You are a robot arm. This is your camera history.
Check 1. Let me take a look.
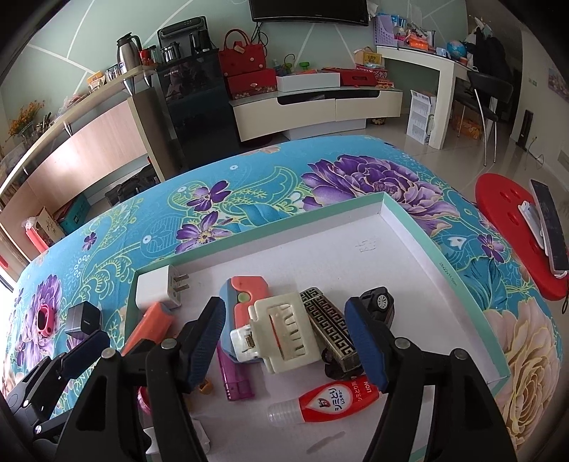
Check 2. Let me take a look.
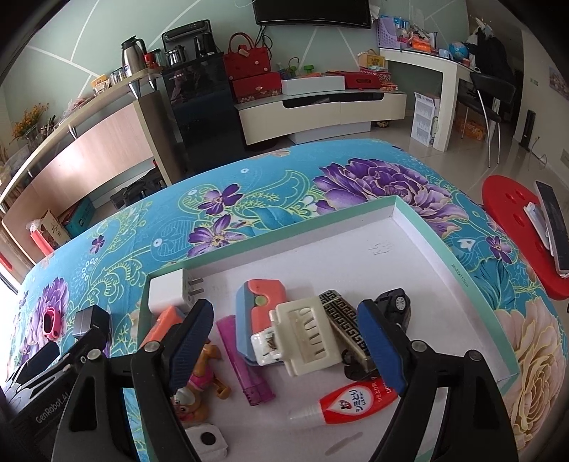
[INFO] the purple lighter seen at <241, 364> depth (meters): 0.142
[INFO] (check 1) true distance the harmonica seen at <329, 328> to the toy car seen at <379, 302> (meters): 0.041
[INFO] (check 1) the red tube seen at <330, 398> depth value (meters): 0.111
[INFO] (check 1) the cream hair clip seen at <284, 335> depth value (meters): 0.132
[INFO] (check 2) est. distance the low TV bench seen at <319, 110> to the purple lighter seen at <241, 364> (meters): 1.386
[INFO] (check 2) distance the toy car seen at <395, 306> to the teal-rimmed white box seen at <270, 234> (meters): 0.129
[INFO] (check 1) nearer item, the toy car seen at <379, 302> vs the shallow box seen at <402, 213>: toy car
